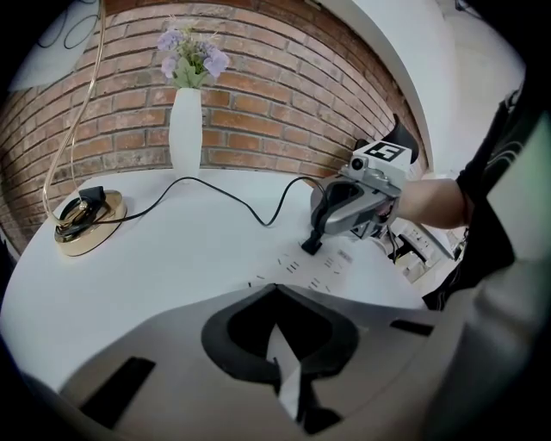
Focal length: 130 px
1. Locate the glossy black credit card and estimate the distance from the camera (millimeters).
No glossy black credit card visible.
2. Compute the norm of the vector from the spot at <222, 247> to the spot at <345, 167>. Answer in millimeters.
Roughly 230 mm.
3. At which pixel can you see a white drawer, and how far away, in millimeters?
No white drawer in view.
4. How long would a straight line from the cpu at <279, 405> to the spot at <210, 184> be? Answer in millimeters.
No cpu in view.
5. Depth reading at the white vase? Answer in millimeters.
Roughly 203 mm.
